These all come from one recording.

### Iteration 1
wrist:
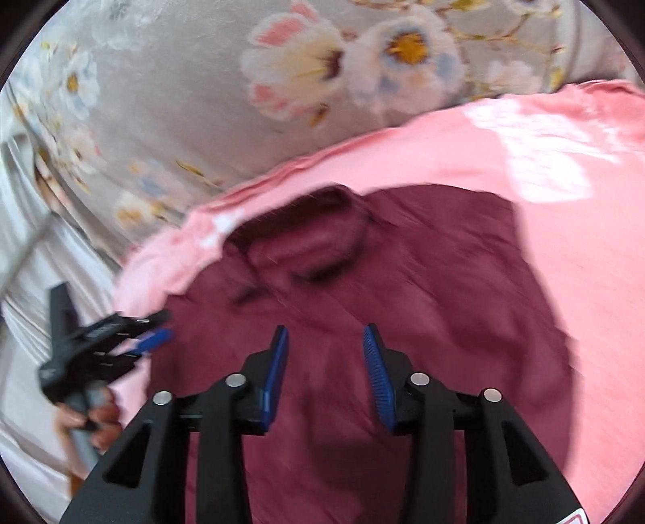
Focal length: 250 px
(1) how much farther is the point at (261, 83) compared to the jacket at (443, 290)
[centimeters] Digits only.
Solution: 11.7
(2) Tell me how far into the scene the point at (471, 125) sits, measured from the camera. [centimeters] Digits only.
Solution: 29.5

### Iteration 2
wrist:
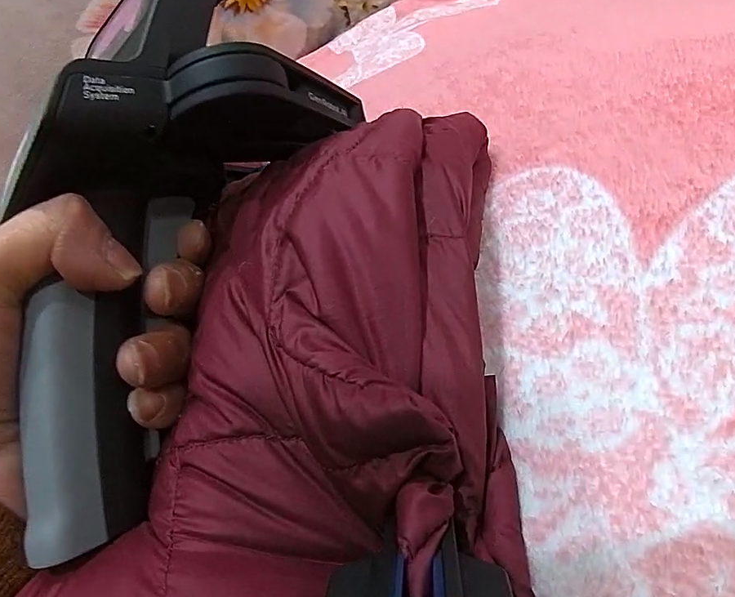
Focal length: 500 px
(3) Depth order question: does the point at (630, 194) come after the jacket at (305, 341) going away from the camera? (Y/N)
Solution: Y.
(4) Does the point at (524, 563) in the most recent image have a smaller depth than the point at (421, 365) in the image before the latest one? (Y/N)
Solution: Y.
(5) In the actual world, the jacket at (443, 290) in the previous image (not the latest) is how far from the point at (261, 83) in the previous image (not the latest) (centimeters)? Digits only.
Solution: 37.4
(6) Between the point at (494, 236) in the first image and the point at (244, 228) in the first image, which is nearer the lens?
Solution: point at (494, 236) in the first image
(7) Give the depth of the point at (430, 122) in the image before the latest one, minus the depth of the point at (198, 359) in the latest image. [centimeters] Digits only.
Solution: 20.7
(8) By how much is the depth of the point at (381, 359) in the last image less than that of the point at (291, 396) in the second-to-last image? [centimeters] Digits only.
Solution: 6.7
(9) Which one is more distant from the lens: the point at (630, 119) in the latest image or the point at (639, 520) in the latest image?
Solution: point at (630, 119) in the latest image
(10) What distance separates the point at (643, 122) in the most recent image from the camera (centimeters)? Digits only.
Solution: 21.4
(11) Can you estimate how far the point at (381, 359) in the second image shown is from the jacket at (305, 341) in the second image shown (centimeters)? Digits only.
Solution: 2.0
